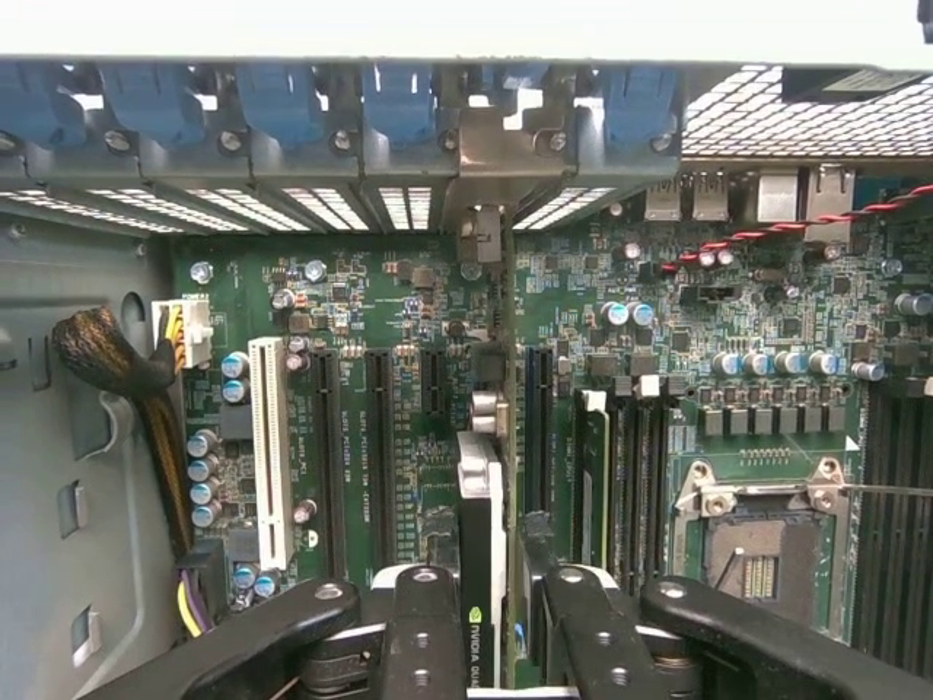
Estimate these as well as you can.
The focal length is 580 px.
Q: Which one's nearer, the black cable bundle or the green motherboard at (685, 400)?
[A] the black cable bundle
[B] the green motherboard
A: A
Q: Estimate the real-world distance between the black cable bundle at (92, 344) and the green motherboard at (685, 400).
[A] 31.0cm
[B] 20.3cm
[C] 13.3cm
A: B
